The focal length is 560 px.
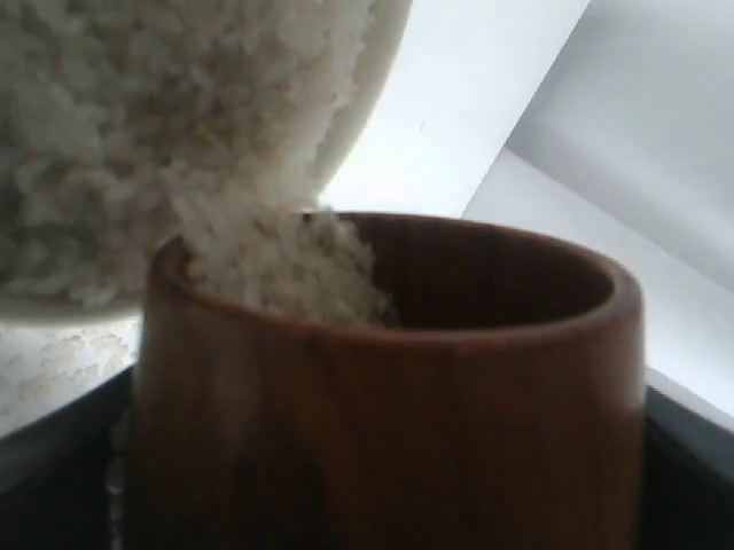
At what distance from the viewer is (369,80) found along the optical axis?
0.15m

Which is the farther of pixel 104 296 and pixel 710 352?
pixel 710 352

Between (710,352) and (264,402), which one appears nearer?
(264,402)

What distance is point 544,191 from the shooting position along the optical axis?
430 millimetres

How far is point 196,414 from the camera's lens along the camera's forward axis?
6.9 centimetres

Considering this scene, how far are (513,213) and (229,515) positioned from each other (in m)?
0.39

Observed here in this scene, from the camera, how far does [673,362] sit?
1.233 ft

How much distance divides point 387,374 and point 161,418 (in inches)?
1.28

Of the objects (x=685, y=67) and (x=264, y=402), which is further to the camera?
(x=685, y=67)

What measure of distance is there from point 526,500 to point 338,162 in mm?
109

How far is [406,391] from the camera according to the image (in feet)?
0.20

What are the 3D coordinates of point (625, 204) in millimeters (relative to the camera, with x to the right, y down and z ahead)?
(187, -35, 410)

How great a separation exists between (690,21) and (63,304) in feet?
1.48

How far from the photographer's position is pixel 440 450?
6.2 cm

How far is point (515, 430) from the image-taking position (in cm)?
6.4

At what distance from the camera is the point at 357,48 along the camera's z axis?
146mm

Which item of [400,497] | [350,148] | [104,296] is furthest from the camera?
[350,148]

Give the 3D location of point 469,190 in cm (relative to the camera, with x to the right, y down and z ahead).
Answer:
(7.8, -4.7, 42.5)

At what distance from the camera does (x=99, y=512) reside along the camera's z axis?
0.272 ft

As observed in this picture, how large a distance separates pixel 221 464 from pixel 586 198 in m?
0.41

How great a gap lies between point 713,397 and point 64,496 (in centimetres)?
39.8

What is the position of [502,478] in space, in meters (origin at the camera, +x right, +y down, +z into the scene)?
(0.015, 0.026, 0.064)

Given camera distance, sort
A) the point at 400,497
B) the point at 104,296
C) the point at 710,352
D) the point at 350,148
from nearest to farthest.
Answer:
the point at 400,497, the point at 104,296, the point at 350,148, the point at 710,352
